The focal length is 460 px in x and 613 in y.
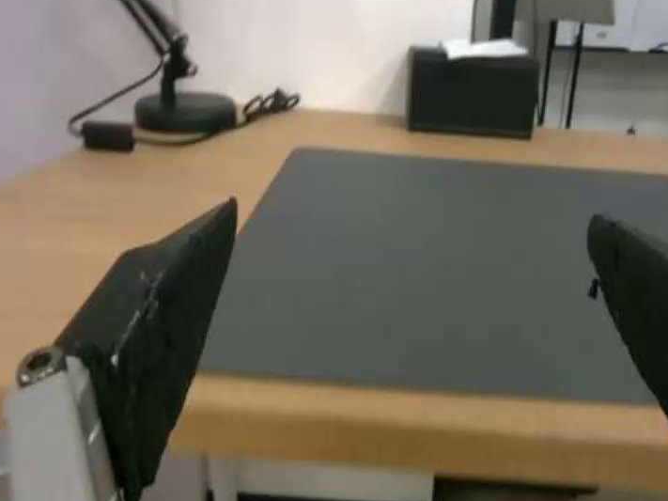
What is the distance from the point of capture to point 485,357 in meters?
0.270

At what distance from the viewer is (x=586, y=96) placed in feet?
9.109

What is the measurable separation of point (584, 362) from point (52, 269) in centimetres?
37.2

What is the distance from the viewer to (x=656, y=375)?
9.9cm

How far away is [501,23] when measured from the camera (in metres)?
0.904

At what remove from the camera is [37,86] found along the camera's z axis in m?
0.870

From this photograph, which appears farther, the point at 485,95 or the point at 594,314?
the point at 485,95

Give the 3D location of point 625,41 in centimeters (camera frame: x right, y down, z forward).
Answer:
(172.4, -92.5, 249.7)

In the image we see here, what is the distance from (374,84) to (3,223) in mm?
598

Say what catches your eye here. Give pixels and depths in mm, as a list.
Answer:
- mat (489,266): 354 mm

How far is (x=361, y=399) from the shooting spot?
25.2 centimetres

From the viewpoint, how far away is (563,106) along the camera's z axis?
2789 mm

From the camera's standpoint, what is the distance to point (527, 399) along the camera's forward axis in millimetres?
242

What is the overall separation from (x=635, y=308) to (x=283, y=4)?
81.2 cm

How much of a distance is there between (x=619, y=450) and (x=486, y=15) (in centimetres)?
92.5

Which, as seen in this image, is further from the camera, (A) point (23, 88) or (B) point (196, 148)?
(A) point (23, 88)

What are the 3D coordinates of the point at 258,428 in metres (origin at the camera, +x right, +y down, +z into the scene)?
(-0.040, 0.072, 0.252)

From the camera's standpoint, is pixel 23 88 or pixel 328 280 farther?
pixel 23 88
